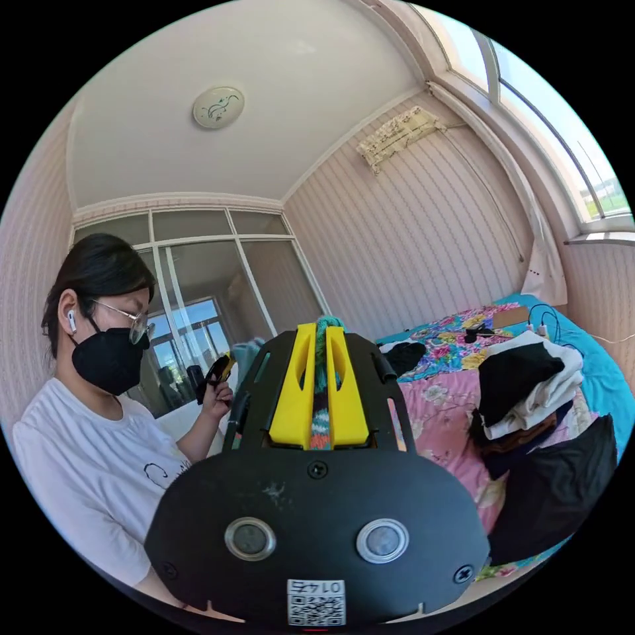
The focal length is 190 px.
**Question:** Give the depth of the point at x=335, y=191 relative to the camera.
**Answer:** 7.3 ft

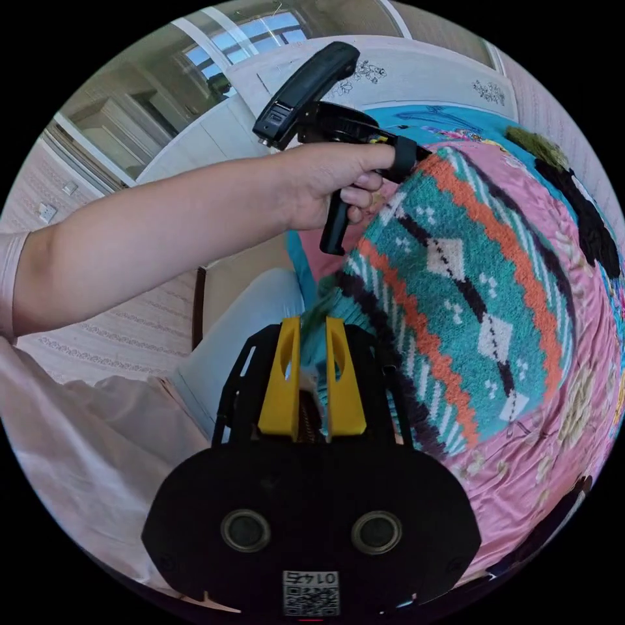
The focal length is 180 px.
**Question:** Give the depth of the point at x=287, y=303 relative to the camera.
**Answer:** 1.2 ft

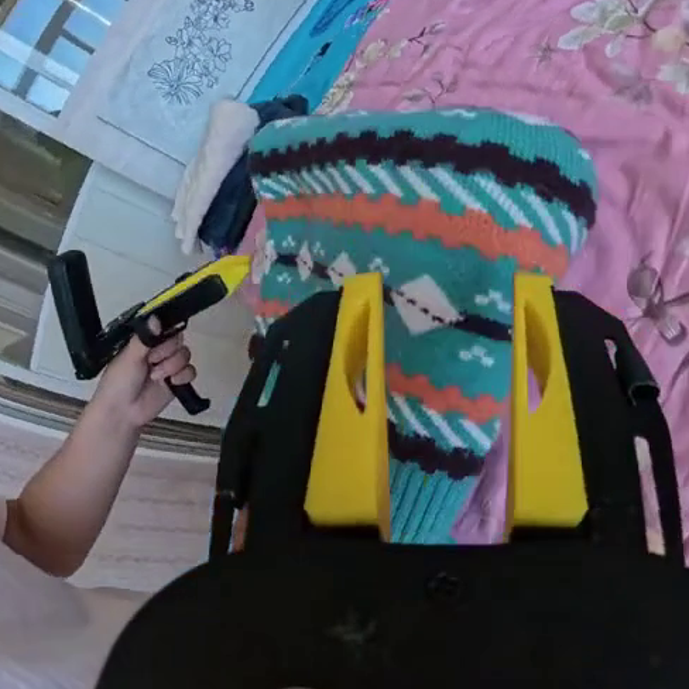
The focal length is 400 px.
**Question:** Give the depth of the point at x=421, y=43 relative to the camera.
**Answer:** 1.5 ft

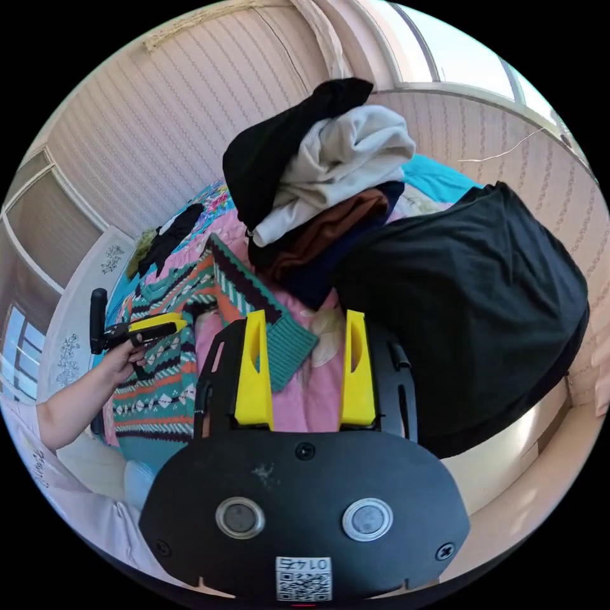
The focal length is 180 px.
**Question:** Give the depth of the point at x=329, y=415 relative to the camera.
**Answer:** 0.8 ft

